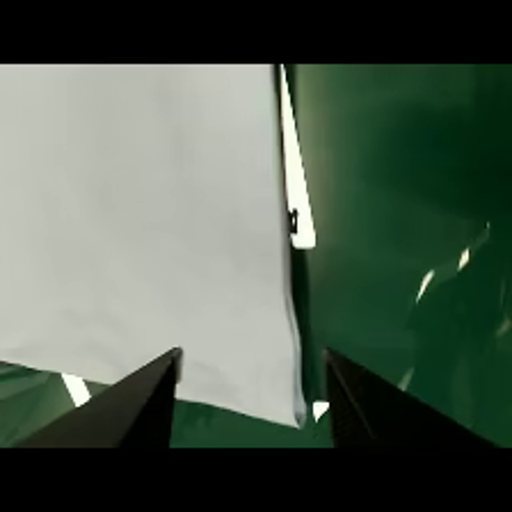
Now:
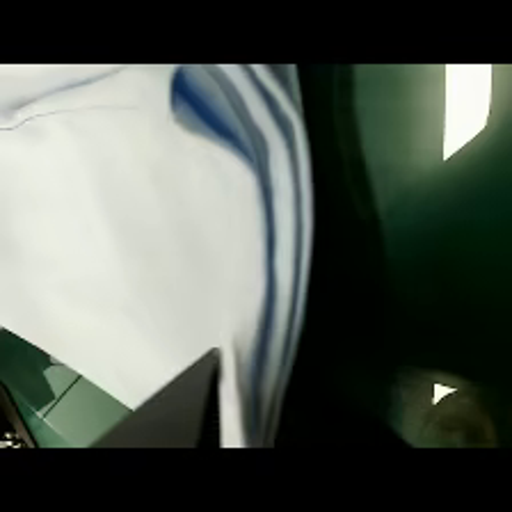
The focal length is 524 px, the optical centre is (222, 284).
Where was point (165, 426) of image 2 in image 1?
on the gripper
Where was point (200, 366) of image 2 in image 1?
on the gripper
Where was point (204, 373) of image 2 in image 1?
on the gripper
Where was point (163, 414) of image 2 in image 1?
on the gripper
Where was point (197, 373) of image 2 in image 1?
on the gripper
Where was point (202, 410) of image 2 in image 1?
on the gripper
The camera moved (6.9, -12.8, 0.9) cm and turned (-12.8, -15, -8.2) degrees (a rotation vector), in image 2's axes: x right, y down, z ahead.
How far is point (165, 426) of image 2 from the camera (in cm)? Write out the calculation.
Match in image 1: it moves with the camera, so can't triangulate
Estimated depth: about 11.2 cm
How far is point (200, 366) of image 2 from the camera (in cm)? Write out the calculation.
Match in image 1: it moves with the camera, so can't triangulate
Estimated depth: about 14.8 cm
